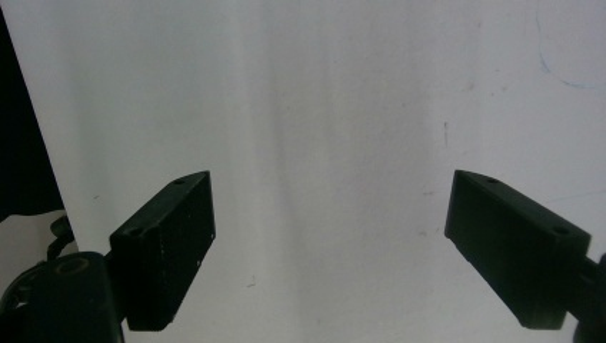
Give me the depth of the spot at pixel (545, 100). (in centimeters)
19.6 cm
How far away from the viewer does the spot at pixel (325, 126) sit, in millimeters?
187 mm
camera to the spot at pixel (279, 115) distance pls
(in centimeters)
18.4 cm
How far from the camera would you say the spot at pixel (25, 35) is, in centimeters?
16.6 cm
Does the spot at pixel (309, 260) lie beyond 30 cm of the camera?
no
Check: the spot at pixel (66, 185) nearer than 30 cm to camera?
yes
